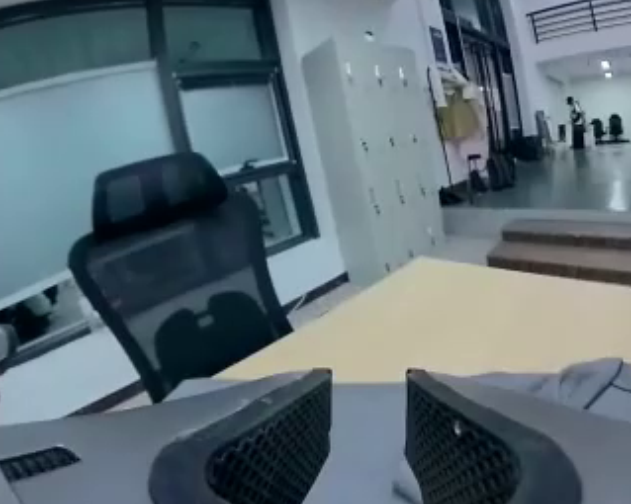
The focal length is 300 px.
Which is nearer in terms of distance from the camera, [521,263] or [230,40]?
[521,263]

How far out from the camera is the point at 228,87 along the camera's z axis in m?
2.169

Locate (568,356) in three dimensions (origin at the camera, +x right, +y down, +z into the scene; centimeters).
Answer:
(31.1, 14.1, 28.7)

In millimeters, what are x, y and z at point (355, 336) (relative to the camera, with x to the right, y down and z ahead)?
(63, 142, 488)

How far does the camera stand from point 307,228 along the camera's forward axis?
2714mm

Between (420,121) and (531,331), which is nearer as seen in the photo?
(531,331)

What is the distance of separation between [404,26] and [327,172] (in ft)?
6.749

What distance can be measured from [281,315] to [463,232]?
2447mm

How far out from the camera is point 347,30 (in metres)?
2.252

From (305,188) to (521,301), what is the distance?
226.4 cm

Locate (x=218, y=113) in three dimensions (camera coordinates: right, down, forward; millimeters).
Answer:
(-776, -1053, 2172)

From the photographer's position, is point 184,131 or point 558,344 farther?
point 184,131

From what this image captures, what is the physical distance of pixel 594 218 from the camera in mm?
1730

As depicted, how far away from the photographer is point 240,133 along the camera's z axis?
228.8cm

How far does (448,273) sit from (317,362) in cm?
34.1

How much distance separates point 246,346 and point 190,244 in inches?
12.74

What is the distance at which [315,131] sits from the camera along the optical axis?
2.183m

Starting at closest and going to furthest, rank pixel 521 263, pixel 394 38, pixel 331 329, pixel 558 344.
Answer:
pixel 558 344 < pixel 331 329 < pixel 521 263 < pixel 394 38

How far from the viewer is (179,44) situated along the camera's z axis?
1961 mm

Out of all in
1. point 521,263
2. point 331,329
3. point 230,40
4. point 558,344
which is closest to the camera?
point 558,344

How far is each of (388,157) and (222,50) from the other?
164.1cm

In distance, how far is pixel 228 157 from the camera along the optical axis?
2265 mm

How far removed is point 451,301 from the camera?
1.637 feet
